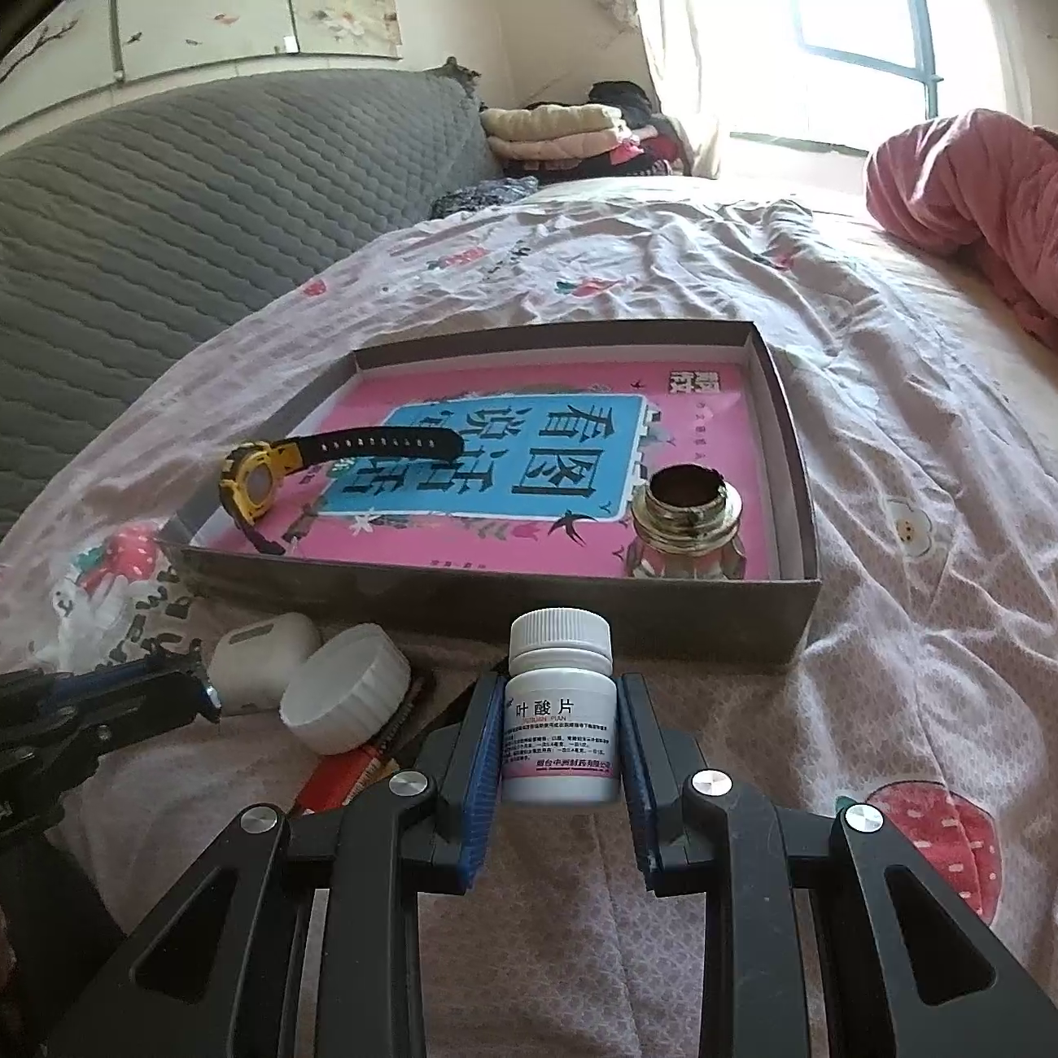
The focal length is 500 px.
> Which is at less depth: the shallow grey box or the watch? Tell me briefly.
That's the shallow grey box.
> Estimate the white pill bottle's real width, not how big it looks in the image. (in centimetres) Tell me briefly.
Close to 2.5 cm.
> Estimate the distance between the camera and the white pill bottle. (in centimetres) Tell me briefly.
Depth: 10.5 cm.
